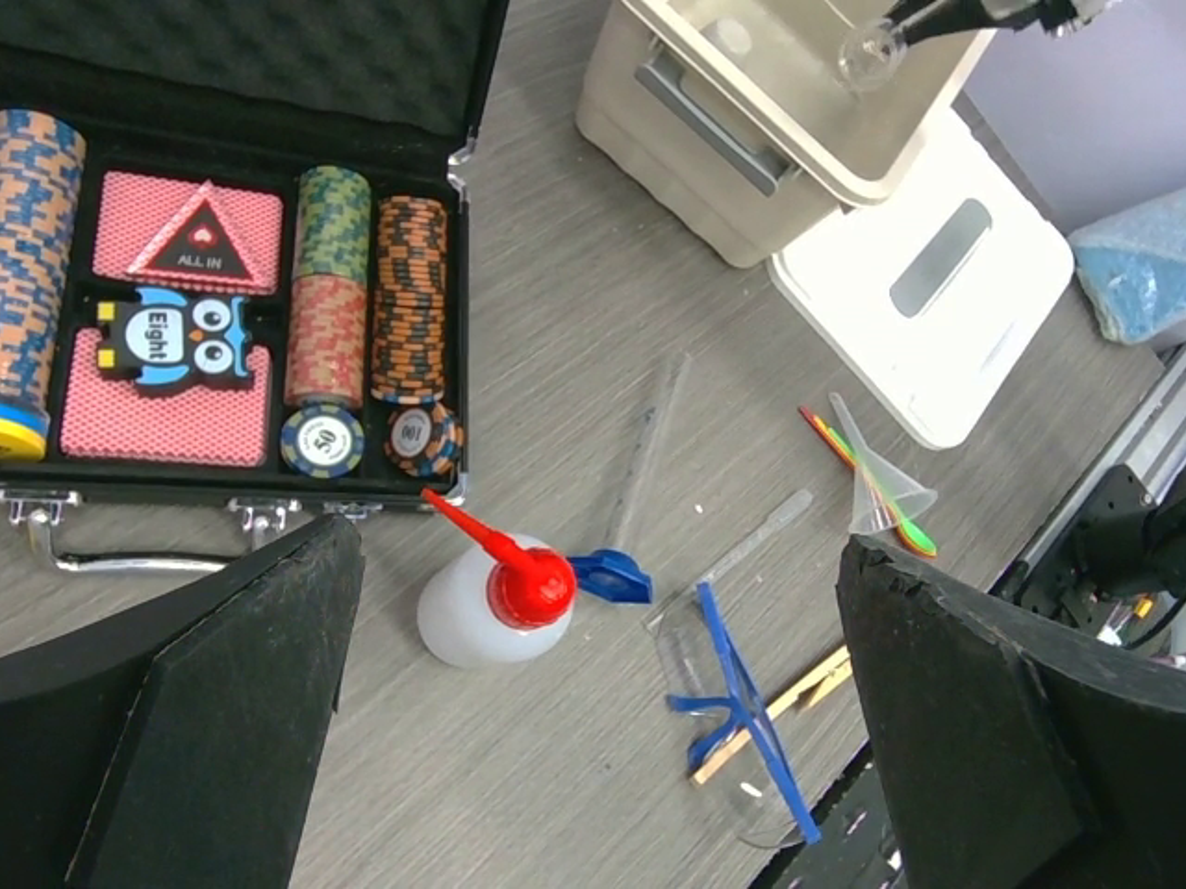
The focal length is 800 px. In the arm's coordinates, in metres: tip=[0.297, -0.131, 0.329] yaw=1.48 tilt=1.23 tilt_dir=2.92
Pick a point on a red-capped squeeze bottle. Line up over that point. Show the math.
Red-capped squeeze bottle: pixel (497, 597)
Spot straight below the gripper: (395, 663)
Error right in the picture ≈ 0.024 m
Error up in the picture ≈ 0.019 m
Picture right, in the arm's axes = (cos(yaw), sin(yaw)) = (cos(1.48), sin(1.48)) = (0.091, 0.996)
Picture up, in the arm's axes = (-sin(yaw), cos(yaw)) = (-0.996, 0.091)
Move = error right * picture right + error up * picture up = 0.024 * (0.091, 0.996) + 0.019 * (-0.996, 0.091) = (-0.017, 0.026) m
Target = tip + move = (0.297, -0.131) + (-0.017, 0.026) = (0.280, -0.105) m
Length of the move = sqrt((-0.017)^2 + 0.026^2) = 0.031 m
Lined up before moving (within 0.02 m)? 0.031 >= 0.02, so no
